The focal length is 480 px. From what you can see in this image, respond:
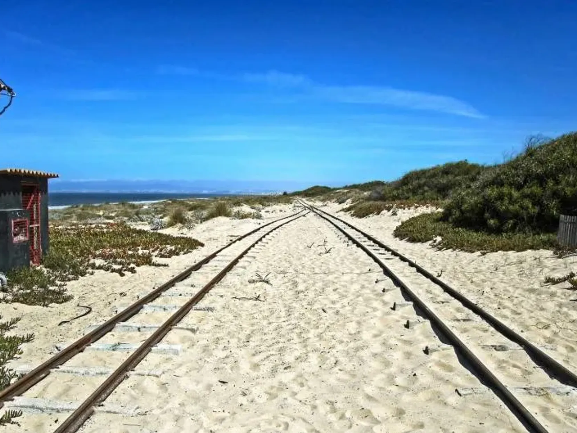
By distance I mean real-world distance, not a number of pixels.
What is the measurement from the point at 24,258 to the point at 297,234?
12989mm

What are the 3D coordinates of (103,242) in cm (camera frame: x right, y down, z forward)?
(-608, 84, 1570)

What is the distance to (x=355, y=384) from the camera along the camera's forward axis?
526 cm

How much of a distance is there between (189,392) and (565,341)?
502 cm

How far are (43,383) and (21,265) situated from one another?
625 centimetres

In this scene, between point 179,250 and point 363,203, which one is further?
point 363,203

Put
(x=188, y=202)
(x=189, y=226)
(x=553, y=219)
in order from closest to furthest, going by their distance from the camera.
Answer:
(x=553, y=219), (x=189, y=226), (x=188, y=202)

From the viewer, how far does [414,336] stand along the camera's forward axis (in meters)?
6.74

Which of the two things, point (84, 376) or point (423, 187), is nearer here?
point (84, 376)

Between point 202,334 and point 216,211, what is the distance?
83.6 ft

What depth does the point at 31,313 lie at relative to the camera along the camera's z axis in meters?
7.99

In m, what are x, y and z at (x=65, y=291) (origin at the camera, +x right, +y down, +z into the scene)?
(-4.43, 1.49, 9.48)

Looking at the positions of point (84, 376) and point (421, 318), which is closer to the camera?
point (84, 376)

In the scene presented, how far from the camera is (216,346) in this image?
21.1 feet

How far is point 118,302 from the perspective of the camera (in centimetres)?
870

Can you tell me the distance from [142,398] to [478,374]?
3.60 metres

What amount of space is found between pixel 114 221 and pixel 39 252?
20.0 m

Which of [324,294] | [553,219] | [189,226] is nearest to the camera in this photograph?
[324,294]

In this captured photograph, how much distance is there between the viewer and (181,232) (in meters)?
23.5

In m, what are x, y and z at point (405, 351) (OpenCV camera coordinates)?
(1.49, 1.73, 6.16)

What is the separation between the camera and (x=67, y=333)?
6869 mm

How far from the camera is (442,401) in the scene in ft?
15.8

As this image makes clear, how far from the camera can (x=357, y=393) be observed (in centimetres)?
503
